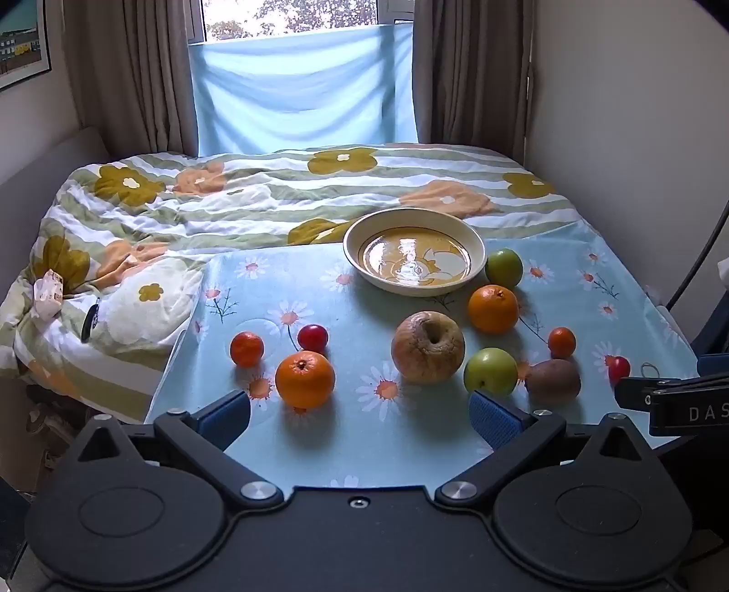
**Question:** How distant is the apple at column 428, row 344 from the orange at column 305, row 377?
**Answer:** 11.7 centimeters

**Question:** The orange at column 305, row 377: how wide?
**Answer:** 5.7 centimeters

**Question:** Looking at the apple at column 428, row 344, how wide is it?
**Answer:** 7.1 centimeters

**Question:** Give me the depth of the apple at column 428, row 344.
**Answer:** 30.7 centimeters

